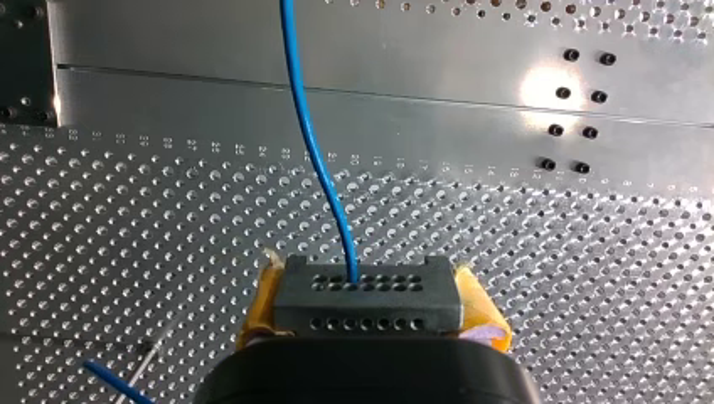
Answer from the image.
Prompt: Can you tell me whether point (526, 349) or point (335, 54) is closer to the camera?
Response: Point (335, 54)

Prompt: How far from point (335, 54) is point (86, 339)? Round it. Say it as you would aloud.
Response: Fourteen inches

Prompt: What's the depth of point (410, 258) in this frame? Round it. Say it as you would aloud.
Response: Eighteen inches

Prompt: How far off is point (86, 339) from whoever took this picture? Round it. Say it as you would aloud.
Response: Nineteen inches

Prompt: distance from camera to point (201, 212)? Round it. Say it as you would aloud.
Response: Eighteen inches

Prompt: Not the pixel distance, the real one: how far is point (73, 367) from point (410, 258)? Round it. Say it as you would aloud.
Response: Fourteen inches

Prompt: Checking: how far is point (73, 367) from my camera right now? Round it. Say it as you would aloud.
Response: Twenty inches

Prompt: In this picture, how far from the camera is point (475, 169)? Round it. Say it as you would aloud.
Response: Seventeen inches

